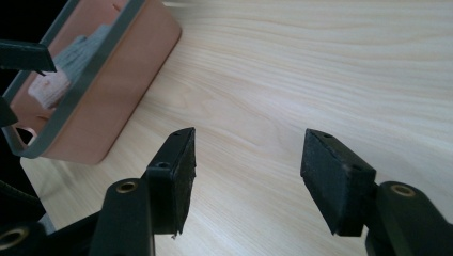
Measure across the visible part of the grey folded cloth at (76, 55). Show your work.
Actual size ≈ 15.3 cm
Opposite edges: (37, 101), (103, 24)
Size in pixels = sqrt((103 - 37)^2 + (101 - 24)^2) = 101 px
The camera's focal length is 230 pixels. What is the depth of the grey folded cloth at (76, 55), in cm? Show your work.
Depth = focal length * actual size / size in pixels = 230 * 15.3 / 101 = 34.8 cm
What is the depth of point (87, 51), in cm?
32.7
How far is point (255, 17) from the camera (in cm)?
28.7
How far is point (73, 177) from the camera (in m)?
0.352
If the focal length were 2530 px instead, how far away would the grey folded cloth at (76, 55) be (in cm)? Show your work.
Depth = focal length * actual size / size in pixels = 2530 * 15.3 / 101 = 383.3 cm
